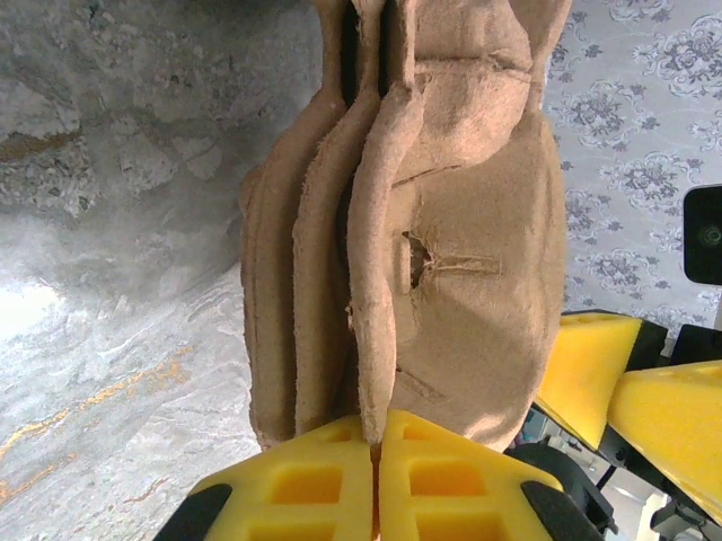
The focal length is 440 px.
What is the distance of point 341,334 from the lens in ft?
0.269

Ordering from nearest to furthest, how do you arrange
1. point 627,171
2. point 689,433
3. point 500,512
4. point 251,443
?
1. point 500,512
2. point 689,433
3. point 251,443
4. point 627,171

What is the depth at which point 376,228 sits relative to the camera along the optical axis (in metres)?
0.070

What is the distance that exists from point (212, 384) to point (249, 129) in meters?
0.094

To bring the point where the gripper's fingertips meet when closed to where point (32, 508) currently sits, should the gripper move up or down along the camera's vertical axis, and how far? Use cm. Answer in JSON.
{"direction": "down", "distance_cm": 3.2}

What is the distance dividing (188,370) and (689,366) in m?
0.157

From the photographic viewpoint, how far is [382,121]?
7.3 cm

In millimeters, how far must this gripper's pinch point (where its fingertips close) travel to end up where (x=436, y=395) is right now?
36

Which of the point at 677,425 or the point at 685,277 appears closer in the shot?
the point at 677,425

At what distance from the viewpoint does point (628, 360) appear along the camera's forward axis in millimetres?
184

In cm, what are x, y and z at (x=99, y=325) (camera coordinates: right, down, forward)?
(-7.3, 1.5, 12.1)

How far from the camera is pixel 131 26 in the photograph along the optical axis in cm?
10.2

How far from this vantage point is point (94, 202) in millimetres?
109

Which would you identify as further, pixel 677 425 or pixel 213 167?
pixel 213 167

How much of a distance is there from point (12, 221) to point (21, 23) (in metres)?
0.040

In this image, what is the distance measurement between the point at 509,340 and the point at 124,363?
11.3cm

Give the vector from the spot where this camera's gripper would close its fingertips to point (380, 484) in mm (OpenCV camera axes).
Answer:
(1, -5, -30)

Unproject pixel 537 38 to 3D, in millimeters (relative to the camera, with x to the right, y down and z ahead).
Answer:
(37, -51, 96)

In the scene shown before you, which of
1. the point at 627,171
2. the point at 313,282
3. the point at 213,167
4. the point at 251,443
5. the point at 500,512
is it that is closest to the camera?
the point at 500,512

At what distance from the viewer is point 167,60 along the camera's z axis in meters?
0.111

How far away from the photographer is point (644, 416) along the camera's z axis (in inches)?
4.54

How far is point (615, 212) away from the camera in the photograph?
47.7cm

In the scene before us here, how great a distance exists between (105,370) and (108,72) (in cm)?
8.0

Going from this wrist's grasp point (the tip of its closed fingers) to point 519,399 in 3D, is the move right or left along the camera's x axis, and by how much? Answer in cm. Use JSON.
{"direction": "right", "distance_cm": 4.2}

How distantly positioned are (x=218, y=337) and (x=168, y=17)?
3.98 inches

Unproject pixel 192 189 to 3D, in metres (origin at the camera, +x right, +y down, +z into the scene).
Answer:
(-0.051, -0.024, 0.130)

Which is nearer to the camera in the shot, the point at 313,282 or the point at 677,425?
the point at 313,282
